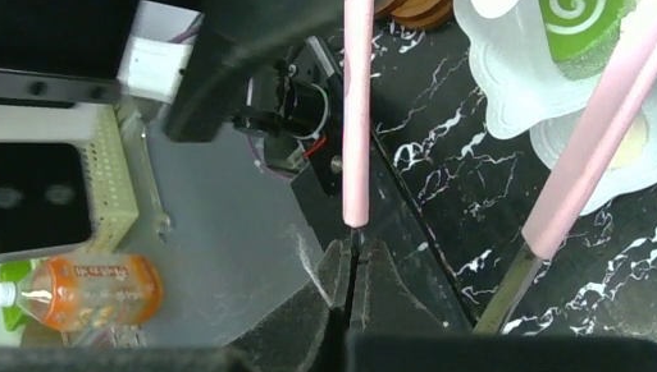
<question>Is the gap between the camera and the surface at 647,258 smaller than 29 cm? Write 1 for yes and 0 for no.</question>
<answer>0</answer>
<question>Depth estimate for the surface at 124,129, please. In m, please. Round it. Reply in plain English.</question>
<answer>The surface at 124,129 lies at roughly 0.98 m from the camera.</answer>
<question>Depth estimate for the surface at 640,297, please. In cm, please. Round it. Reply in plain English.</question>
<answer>Along the camera's viewing axis, the surface at 640,297 is 40 cm out.</answer>
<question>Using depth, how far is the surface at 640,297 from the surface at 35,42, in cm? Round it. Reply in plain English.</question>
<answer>distance from the surface at 640,297 to the surface at 35,42 is roughly 41 cm</answer>
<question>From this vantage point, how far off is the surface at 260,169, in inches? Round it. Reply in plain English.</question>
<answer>Along the camera's viewing axis, the surface at 260,169 is 29 in out.</answer>
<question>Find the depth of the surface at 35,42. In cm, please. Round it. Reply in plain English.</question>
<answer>From where the picture was taken, the surface at 35,42 is about 18 cm away.</answer>
